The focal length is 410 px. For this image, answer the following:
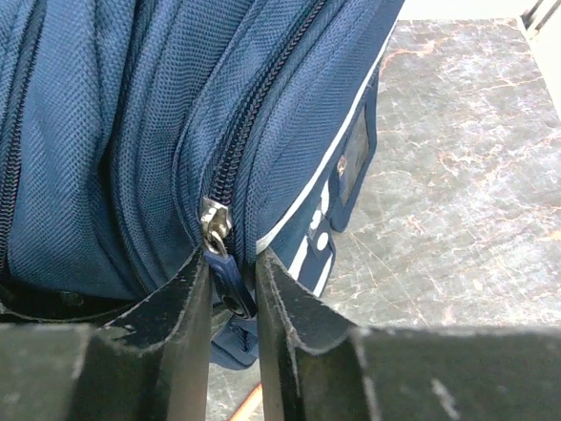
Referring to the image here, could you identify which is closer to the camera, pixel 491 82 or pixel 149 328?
pixel 149 328

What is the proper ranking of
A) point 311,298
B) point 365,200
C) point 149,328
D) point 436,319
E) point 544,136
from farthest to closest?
point 544,136 → point 365,200 → point 436,319 → point 311,298 → point 149,328

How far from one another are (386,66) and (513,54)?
17.0 centimetres

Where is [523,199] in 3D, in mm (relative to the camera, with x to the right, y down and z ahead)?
(271, -13, 490)

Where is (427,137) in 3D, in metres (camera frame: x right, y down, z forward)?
(0.176, -0.087, 0.516)

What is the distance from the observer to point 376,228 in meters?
0.464

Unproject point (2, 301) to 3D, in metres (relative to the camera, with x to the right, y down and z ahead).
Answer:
(-0.090, 0.030, 0.125)

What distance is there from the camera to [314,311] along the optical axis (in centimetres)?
8.8

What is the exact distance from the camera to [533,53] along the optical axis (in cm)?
57.8

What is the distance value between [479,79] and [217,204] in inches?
20.99

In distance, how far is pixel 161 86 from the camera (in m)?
0.122

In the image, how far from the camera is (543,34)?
609 millimetres

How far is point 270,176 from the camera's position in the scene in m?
0.135

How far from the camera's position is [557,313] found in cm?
44.1

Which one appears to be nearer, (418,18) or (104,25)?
(104,25)

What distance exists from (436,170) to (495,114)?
0.117 meters

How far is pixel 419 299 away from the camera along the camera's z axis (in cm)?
43.7

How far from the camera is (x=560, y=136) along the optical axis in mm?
527

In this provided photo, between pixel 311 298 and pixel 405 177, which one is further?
pixel 405 177

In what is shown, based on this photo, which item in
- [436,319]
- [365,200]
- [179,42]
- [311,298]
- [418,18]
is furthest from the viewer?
[418,18]

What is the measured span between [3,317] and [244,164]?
9.1 cm

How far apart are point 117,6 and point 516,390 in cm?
12.5

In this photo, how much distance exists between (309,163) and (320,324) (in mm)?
76
